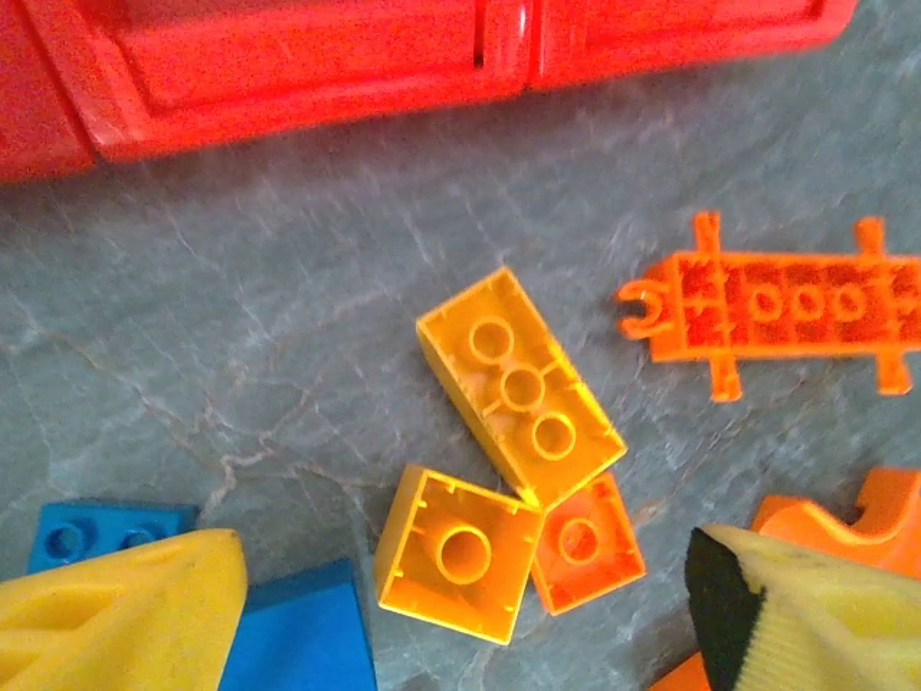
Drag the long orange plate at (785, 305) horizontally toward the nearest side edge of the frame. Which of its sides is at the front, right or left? Right
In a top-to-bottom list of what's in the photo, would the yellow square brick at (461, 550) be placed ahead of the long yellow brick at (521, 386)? No
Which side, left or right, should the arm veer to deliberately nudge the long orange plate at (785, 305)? Right
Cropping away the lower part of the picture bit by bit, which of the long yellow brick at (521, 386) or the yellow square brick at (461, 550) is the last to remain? The long yellow brick
